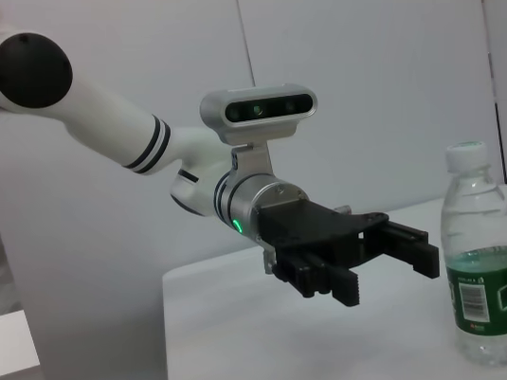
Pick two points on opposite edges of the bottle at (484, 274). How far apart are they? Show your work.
True size ≈ 17.9 cm
Edges: (465, 143), (498, 366)
Size in pixels = √((498 − 465)² + (366 − 143)²) = 225 px
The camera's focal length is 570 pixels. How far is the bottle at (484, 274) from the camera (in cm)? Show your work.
Distance from the camera = focal length × true size / size in pixels = 570 × 17.9 / 225 = 45.3 cm
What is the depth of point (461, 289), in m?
0.46
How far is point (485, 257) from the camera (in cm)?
44.7
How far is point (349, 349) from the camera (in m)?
0.54
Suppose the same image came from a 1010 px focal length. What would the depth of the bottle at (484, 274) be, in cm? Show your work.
Distance from the camera = focal length × true size / size in pixels = 1010 × 17.9 / 225 = 80.4 cm
